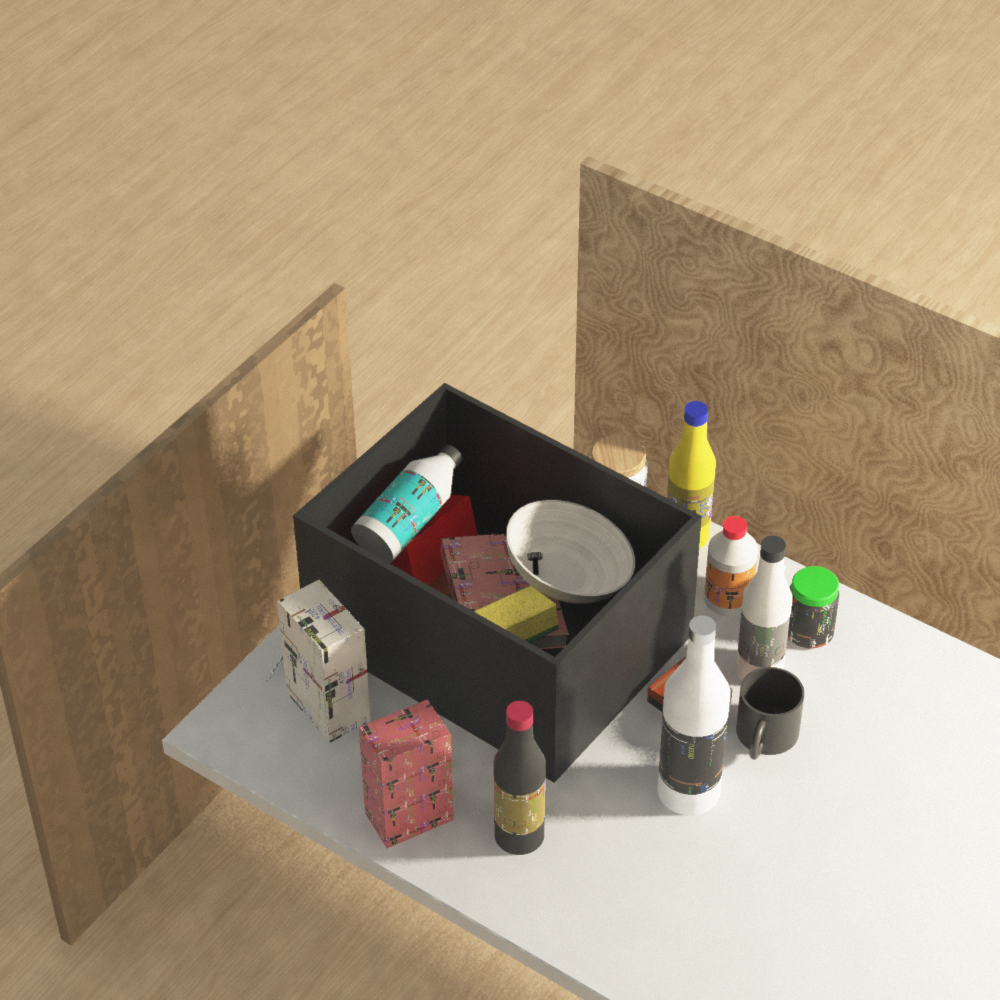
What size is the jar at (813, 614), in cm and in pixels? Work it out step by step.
Physical span ≈ 10.7 cm
Endpoints: (812, 648), (815, 566)
Span in pixels = √((815 - 812)² + (648 - 566)²) = 82 px
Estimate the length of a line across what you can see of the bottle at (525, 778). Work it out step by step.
Physical span ≈ 5.7 cm
Endpoints: (494, 778), (544, 778)
Span in pixels = 544 - 494 = 50 px
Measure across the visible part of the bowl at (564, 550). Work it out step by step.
Physical span ≈ 16.4 cm
Endpoints: (507, 531), (632, 573)
Span in pixels = √((632 - 507)² + (573 - 531)²) = 132 px
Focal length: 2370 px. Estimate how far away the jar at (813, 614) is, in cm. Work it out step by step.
Distance = focal length × physical span / span in pixels = 2370 × 10.7 / 82 = 309.3 cm
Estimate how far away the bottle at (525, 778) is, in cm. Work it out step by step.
Distance = focal length × physical span / span in pixels = 2370 × 5.7 / 50 = 270.2 cm
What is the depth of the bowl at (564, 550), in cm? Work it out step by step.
Distance = focal length × physical span / span in pixels = 2370 × 16.4 / 132 = 294.5 cm
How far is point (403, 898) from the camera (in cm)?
356.2
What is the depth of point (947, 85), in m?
5.006
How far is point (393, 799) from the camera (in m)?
2.760
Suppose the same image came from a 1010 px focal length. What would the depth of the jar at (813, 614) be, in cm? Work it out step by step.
Distance = focal length × physical span / span in pixels = 1010 × 10.7 / 82 = 131.8 cm
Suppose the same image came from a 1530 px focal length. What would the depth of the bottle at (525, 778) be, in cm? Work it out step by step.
Distance = focal length × physical span / span in pixels = 1530 × 5.7 / 50 = 174.4 cm
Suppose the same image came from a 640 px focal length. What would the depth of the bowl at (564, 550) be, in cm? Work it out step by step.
Distance = focal length × physical span / span in pixels = 640 × 16.4 / 132 = 79.5 cm
